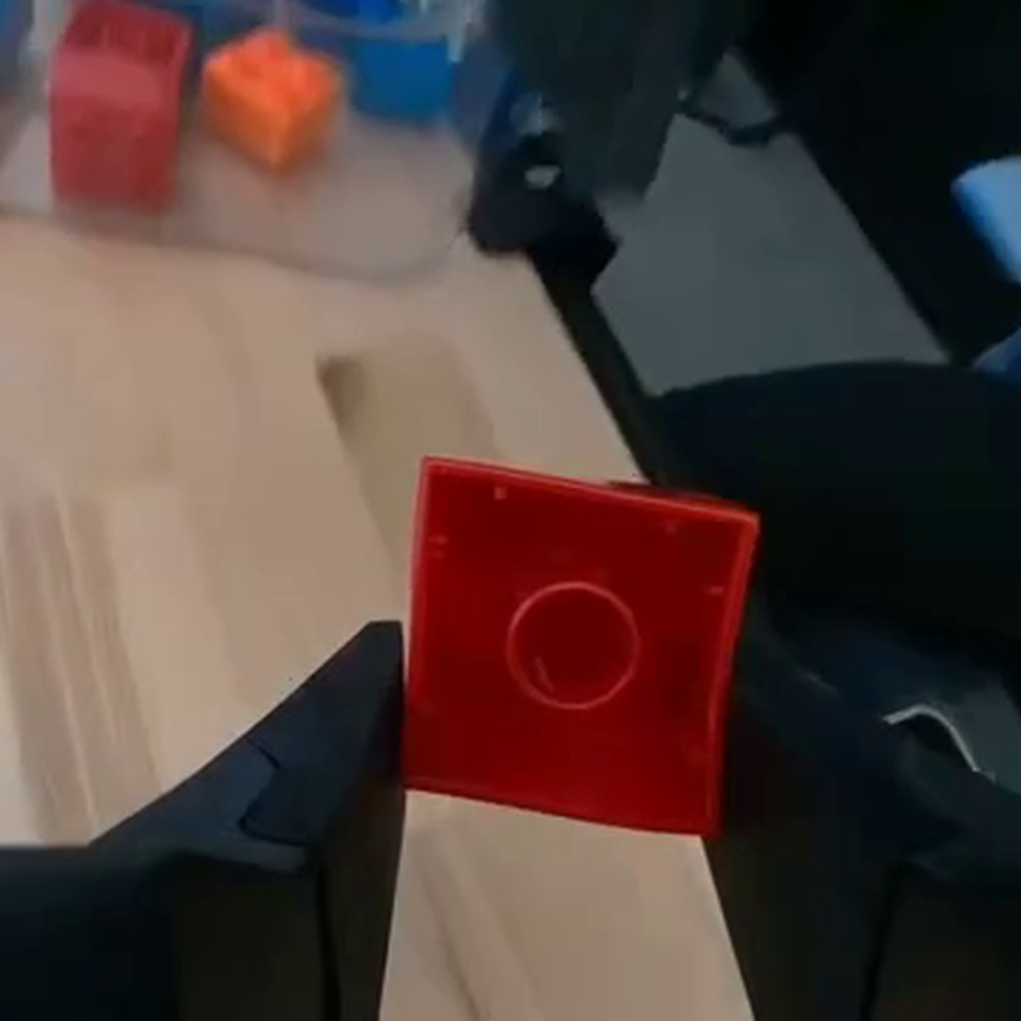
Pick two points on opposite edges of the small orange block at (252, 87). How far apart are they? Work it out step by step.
Physical size ≈ 4.3 cm
Endpoints: (208, 60), (327, 132)
Size in pixels = √((327 - 208)² + (132 - 60)²) = 139 px
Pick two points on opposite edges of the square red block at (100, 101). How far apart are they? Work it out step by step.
Physical size ≈ 3.4 cm
Endpoints: (51, 95), (178, 111)
Size in pixels = √((178 - 51)² + (111 - 95)²) = 128 px
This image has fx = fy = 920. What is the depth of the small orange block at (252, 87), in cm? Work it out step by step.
Depth = focal length · physical size / size in pixels = 920 · 4.3 / 139 = 28.5 cm
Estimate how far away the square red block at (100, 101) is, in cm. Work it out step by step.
Depth = focal length · physical size / size in pixels = 920 · 3.4 / 128 = 24.4 cm
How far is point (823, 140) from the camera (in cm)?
196.7
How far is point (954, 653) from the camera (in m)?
0.728
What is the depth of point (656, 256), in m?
1.602
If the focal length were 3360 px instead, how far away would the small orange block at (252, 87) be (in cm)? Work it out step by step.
Depth = focal length · physical size / size in pixels = 3360 · 4.3 / 139 = 103.9 cm
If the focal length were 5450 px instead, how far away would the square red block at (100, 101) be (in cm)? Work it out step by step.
Depth = focal length · physical size / size in pixels = 5450 · 3.4 / 128 = 144.8 cm
